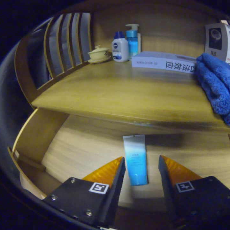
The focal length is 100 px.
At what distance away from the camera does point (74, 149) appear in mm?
222

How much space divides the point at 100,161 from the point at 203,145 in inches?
8.56

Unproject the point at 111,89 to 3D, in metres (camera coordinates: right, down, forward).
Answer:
(-0.006, -0.047, 0.165)

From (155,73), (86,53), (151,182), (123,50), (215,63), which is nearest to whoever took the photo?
(215,63)

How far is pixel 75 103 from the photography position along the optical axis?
0.153m

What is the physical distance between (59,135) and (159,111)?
0.271m

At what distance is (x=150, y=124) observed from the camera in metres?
0.105

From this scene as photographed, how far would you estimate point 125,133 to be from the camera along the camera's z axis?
0.226 metres

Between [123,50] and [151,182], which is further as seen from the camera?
[123,50]

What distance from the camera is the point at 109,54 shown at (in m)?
0.357

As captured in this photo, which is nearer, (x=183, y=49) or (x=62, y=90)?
(x=62, y=90)

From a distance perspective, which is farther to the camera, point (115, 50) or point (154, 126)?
point (115, 50)

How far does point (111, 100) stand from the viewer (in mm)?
140

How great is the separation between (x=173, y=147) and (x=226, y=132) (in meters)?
0.120

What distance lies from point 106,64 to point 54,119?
0.805 feet

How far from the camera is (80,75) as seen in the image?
264 mm

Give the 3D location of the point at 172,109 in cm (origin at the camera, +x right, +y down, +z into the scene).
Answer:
(6.5, -0.8, 10.7)

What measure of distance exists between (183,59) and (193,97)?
16.9 centimetres

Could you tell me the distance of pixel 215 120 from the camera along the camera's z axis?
0.079m

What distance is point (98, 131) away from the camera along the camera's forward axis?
0.802 feet

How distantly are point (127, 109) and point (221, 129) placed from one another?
117 mm

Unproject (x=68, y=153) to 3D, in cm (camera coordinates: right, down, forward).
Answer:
(-11.7, 9.9, 21.8)

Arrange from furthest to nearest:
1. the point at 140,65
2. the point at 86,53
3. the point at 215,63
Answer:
1. the point at 86,53
2. the point at 140,65
3. the point at 215,63
